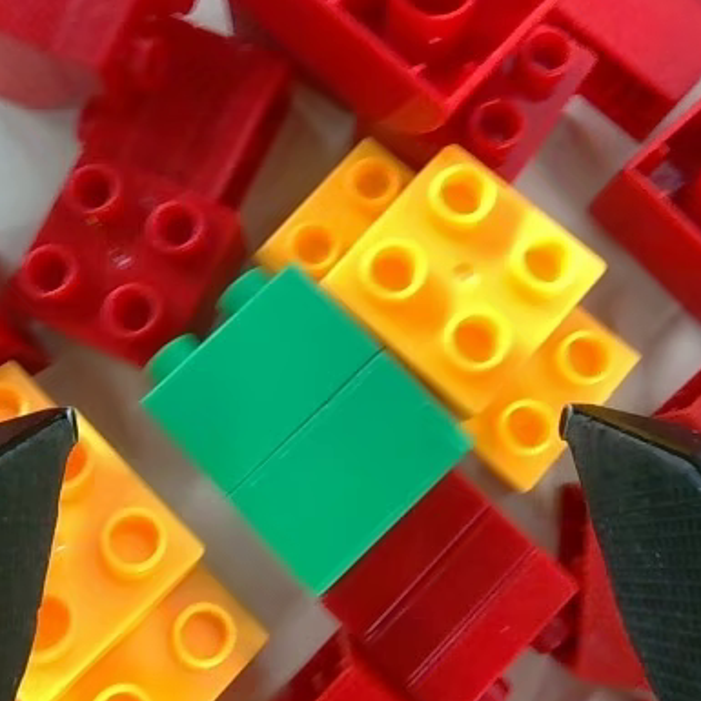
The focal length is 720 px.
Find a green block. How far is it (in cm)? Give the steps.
Position in the image: (374, 452)
Edge pixels: (273, 547), (431, 396)
Size in the image = √((431 − 273)² + (547 − 396)²) = 219 px
True size ≈ 3.1 cm
Depth = focal length × true size / size in the image = 720 × 3.1 / 219 = 10.2 cm
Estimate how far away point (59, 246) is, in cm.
11.6
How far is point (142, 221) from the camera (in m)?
0.116
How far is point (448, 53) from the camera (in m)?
0.111
